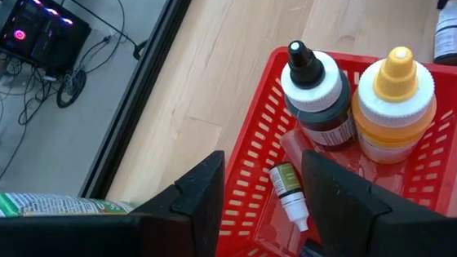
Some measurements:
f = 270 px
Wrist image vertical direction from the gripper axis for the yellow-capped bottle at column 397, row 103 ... up
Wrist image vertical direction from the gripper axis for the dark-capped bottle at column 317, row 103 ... up
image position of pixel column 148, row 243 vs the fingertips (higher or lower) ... lower
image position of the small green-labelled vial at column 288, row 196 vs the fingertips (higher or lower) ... lower
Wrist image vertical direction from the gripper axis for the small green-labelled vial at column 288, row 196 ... down
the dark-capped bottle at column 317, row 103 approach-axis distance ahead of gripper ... 0.017 m
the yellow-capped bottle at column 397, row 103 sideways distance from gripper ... right 0.051 m
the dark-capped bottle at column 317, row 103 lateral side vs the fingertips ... right
